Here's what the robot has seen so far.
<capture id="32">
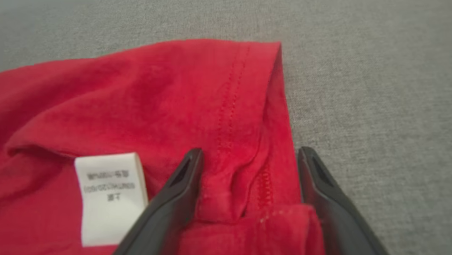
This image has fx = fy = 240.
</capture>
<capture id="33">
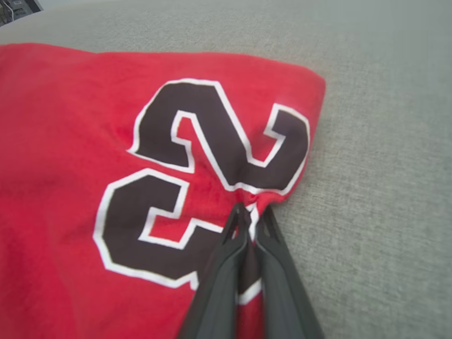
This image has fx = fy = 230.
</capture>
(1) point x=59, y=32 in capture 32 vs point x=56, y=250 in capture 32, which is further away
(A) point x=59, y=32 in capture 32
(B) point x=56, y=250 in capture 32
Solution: A
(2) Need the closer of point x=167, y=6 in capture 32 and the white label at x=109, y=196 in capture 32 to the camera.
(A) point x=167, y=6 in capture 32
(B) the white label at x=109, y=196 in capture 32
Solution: B
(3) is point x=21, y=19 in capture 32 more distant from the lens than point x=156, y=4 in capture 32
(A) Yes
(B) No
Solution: A
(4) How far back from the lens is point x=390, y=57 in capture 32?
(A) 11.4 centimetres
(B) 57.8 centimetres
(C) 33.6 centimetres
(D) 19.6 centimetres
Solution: A
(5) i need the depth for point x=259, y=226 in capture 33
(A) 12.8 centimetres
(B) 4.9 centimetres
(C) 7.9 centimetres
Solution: C
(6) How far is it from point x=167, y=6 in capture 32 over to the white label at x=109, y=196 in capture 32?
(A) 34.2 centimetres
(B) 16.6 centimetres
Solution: B
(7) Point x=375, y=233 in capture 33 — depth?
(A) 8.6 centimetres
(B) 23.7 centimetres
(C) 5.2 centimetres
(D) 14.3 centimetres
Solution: A
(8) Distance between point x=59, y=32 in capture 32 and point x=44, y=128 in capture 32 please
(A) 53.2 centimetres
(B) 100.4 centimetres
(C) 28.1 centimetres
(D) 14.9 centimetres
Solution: D
